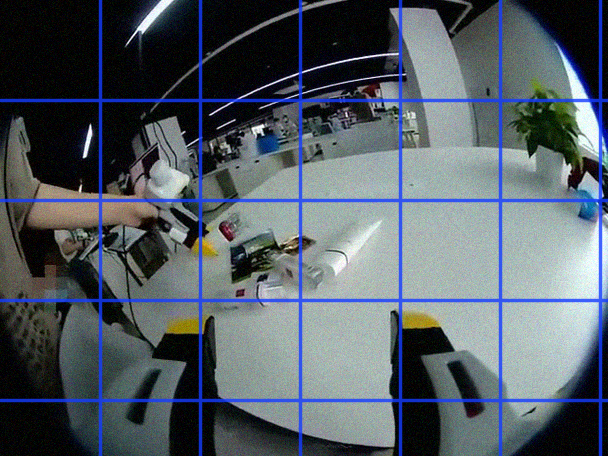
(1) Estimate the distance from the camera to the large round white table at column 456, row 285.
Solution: 20.4 cm
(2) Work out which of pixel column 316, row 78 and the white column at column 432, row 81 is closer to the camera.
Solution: the white column at column 432, row 81
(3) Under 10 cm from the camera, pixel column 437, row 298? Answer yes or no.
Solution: no
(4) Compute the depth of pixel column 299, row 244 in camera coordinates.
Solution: 41.4 cm
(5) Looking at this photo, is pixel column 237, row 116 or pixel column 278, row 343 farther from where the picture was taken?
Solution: pixel column 237, row 116
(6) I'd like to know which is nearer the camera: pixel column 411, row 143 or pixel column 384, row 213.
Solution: pixel column 384, row 213
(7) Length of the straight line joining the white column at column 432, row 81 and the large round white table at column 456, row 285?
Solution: 267.0 cm
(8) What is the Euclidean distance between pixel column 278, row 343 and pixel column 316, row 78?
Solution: 615.7 cm
